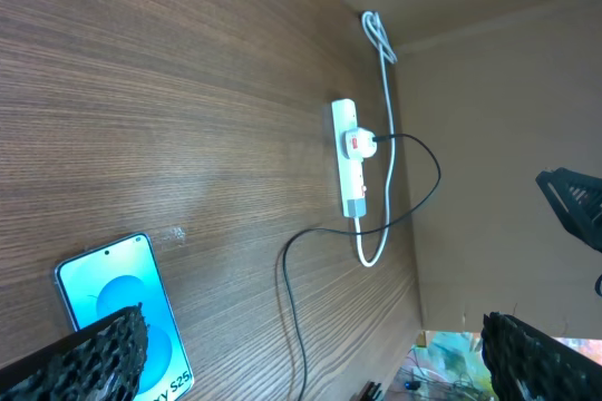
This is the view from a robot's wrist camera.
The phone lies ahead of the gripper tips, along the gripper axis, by 137 mm.
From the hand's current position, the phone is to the left.
